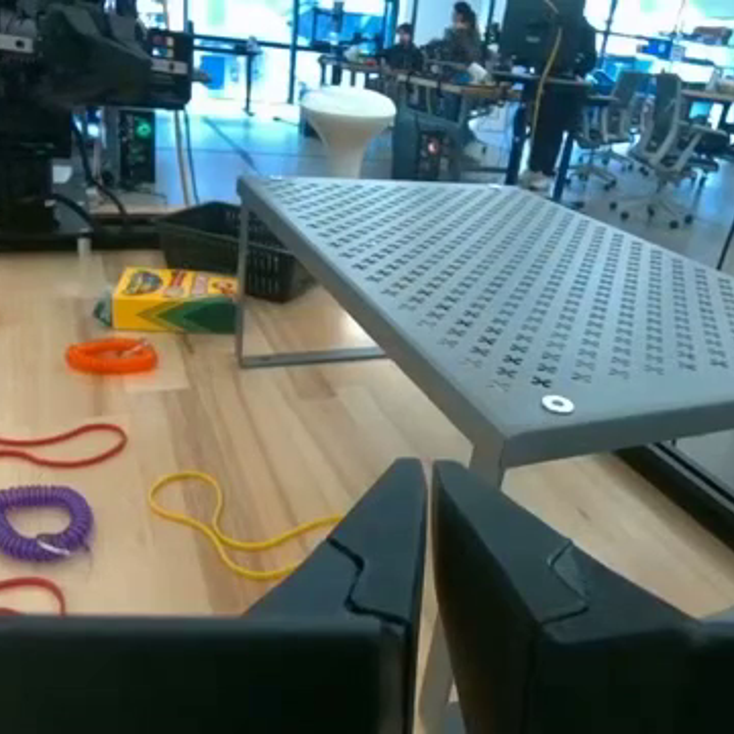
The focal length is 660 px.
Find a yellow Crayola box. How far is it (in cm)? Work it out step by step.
Location: (168, 298)
Opposite edges: (113, 297), (233, 302)
Apparent size = √((233 - 113)² + (302 - 297)²) = 120 px
Physical size ≈ 9.1 cm
Depth = focal length · physical size / apparent size = 660 · 9.1 / 120 = 50.0 cm
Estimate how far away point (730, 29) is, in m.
3.84
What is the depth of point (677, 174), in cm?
418.3
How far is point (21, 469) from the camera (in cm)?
35.1
